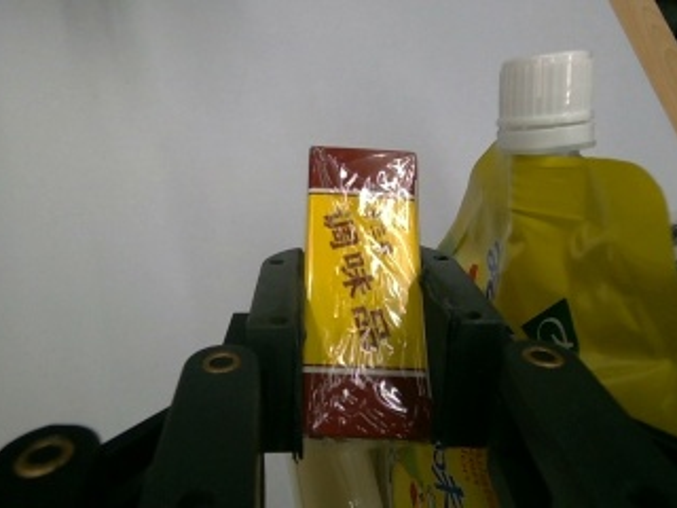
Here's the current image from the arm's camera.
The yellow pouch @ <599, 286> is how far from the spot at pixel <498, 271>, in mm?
40 mm
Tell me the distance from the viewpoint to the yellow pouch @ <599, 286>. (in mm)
97 mm
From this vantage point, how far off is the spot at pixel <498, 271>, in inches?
5.4 in
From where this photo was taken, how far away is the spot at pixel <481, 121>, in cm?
34.3 cm
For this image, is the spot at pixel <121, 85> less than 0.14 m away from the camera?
no
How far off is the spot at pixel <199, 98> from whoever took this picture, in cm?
30.5 cm
